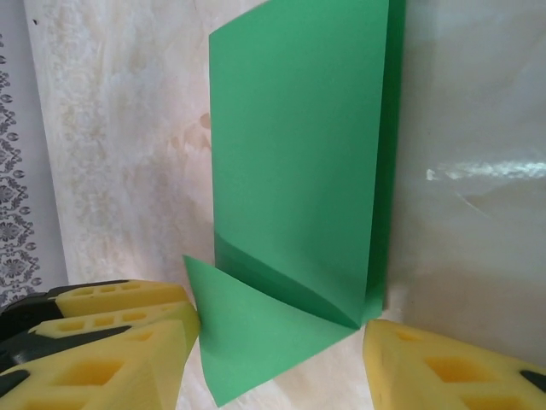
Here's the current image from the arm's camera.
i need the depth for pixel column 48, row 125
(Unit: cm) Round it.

49 cm.

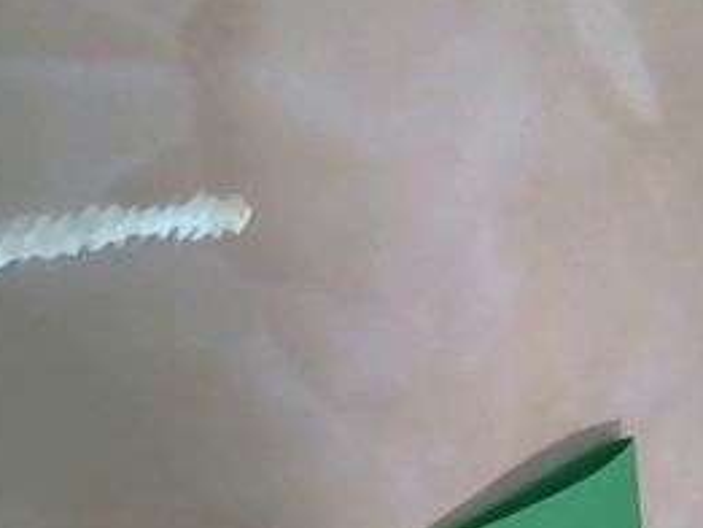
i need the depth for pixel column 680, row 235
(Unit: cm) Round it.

12 cm.

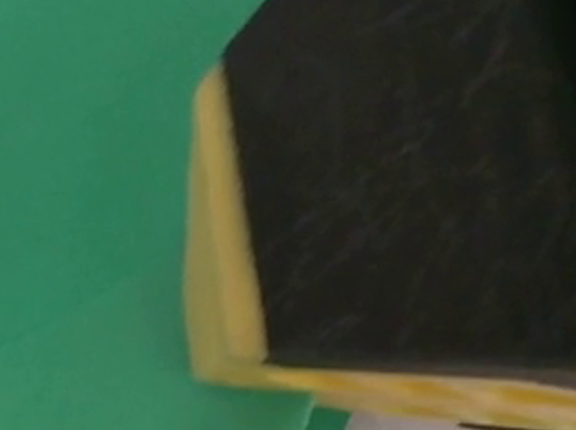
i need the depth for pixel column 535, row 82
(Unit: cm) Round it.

6 cm.

